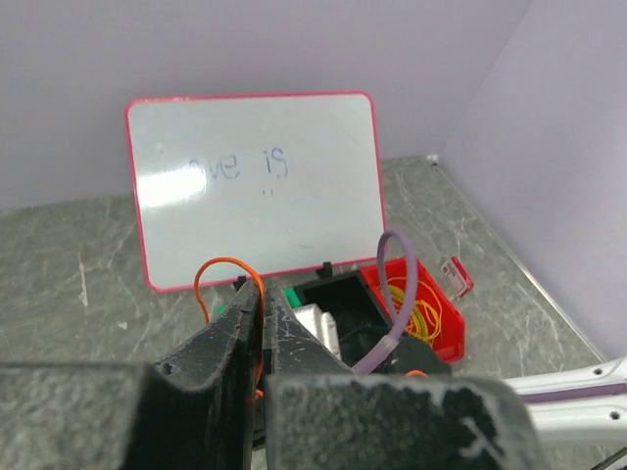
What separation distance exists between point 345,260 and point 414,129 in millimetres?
434

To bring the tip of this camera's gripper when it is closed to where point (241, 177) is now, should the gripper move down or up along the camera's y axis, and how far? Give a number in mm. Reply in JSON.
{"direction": "up", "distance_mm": 111}

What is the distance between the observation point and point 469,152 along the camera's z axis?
104.7cm

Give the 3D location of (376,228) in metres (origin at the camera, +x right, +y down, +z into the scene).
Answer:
(0.111, -0.011, 0.766)

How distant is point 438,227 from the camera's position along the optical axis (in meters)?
0.93

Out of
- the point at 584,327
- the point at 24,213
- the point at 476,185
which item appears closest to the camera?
the point at 24,213

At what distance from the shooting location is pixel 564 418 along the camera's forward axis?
340mm

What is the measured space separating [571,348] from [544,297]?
0.11 metres

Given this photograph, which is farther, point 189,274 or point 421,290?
point 421,290

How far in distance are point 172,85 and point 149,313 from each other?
360 millimetres

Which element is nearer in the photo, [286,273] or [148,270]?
[148,270]

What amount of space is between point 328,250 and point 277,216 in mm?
107

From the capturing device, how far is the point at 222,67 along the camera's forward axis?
0.67 meters

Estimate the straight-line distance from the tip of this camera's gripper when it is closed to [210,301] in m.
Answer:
0.55

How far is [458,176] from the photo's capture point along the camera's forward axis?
1.09m

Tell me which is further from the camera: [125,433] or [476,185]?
[476,185]

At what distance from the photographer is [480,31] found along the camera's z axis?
860 mm

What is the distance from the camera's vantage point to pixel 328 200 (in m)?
0.73

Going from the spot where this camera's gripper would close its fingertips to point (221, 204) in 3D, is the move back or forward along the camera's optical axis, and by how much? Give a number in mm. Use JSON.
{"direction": "forward", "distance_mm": 522}

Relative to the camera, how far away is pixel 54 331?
57.1 centimetres

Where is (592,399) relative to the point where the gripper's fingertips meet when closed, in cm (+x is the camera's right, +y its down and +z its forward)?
(23.2, 10.8, 19.2)

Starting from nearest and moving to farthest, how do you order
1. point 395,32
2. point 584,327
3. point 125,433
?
point 125,433 → point 395,32 → point 584,327

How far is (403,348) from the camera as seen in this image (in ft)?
1.10

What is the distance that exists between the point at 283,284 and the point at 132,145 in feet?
1.09

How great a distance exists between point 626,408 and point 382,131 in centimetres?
74.2

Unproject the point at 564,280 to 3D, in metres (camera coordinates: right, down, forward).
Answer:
(0.516, 0.094, 0.906)

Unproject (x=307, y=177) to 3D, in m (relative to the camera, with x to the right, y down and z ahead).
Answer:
(-0.012, -0.097, 0.720)
